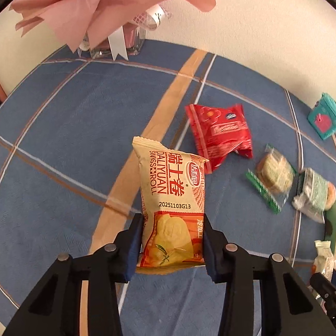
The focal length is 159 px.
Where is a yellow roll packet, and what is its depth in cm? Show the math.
Location: (172, 204)
Edges: (141, 205), (204, 203)
Apparent size = √((204 - 141)² + (205 - 203)²) = 63 px
Real size ≈ 4.0 cm
Distance = focal length × real size / apparent size = 159 × 4.0 / 63 = 10.1 cm
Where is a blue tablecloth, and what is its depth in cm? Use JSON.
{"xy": [66, 134], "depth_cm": 16.9}
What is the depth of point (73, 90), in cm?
19.2
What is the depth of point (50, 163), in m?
0.156
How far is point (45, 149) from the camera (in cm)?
16.0
